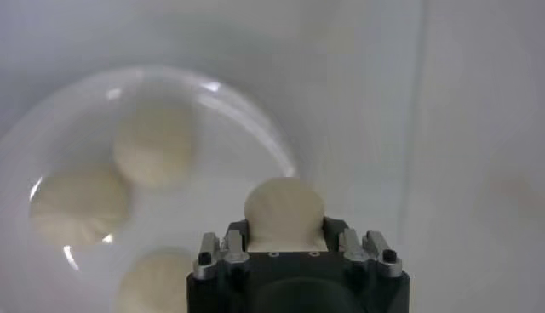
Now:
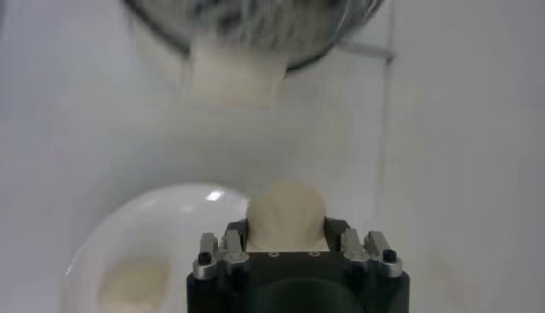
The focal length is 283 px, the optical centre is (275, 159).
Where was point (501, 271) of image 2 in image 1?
out of view
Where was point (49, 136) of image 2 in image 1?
out of view
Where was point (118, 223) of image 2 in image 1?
[66, 116]
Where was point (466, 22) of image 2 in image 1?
out of view
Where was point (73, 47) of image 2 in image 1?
out of view
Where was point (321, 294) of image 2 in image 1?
on the gripper
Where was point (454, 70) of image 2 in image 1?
out of view
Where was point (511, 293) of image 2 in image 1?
out of view
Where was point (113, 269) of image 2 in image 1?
[59, 174]
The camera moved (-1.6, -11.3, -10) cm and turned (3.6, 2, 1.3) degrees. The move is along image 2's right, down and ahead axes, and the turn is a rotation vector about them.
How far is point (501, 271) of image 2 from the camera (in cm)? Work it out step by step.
Match in image 1: out of view, so can't triangulate
Estimated depth ≈ 59.6 cm
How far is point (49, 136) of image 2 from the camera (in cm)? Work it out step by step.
Match in image 1: out of view, so can't triangulate
Estimated depth ≈ 37.7 cm
